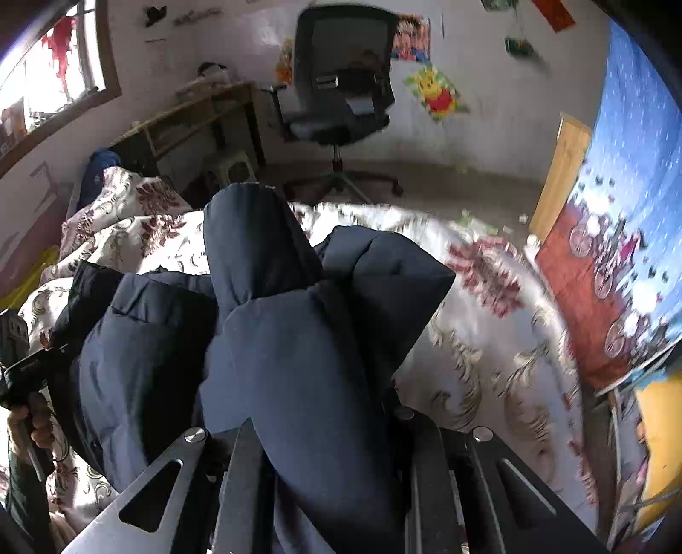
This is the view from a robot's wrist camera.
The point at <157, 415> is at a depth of one hundred thirty-seven millimetres.
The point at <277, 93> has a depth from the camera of seven hundred seventy-five millimetres.
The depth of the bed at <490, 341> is two hundred seventy-two millimetres.
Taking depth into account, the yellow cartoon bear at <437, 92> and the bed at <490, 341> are one thousand seven hundred twenty millimetres apart.
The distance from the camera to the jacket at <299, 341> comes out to seventy millimetres.
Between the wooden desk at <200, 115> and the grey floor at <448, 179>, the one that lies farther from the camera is the grey floor.
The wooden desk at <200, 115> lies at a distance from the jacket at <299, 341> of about one thousand three hundred seventy-three millimetres.
